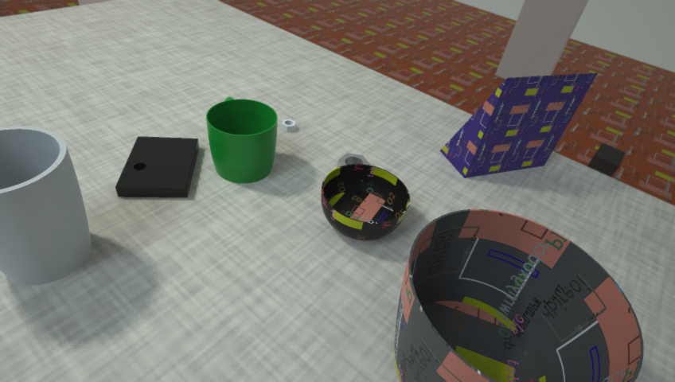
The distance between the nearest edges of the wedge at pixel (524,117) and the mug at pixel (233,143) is 21.5 centimetres.
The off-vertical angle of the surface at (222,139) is 0°.
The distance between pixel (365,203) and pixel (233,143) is 14.4 centimetres.
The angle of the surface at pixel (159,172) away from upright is 90°.
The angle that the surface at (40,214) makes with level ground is 87°.
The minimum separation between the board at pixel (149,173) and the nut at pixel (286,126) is 10.5 centimetres.
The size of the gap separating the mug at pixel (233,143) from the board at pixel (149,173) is 1.9 centimetres.
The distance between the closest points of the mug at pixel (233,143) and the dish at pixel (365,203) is 6.7 centimetres.
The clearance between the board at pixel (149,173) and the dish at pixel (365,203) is 13.1 centimetres.
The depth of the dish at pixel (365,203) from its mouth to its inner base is 3.0 centimetres.
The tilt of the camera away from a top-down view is 49°.
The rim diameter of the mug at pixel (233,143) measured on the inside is 6.8 centimetres.
